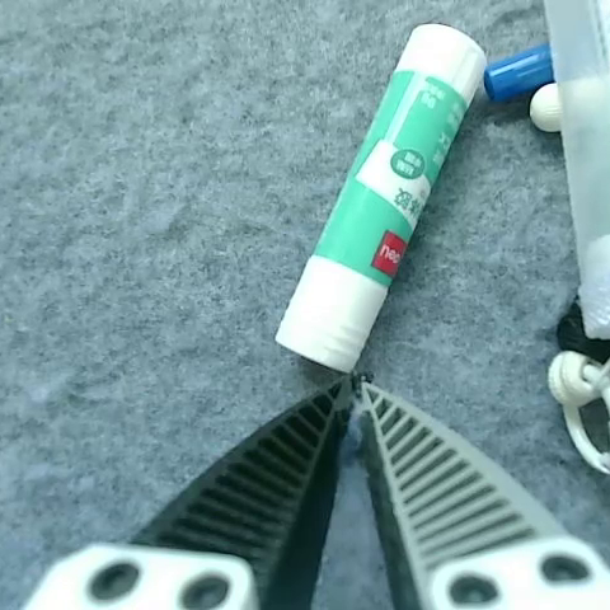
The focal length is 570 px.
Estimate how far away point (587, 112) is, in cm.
11.6
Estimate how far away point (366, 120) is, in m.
0.15
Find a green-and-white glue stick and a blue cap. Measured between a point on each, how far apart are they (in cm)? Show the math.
Green-and-white glue stick: pixel (385, 191), depth ~ 12.5 cm
Blue cap: pixel (519, 70), depth ~ 13.6 cm
Difference across the image ~ 4.4 cm
Depth difference = 13.6 - 12.5 = 1.1 cm
Total distance = sqrt(difference across the image**2 + depth difference**2) = sqrt(4.4**2 + 1.1**2) = 4.5 cm
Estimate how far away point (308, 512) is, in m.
0.10
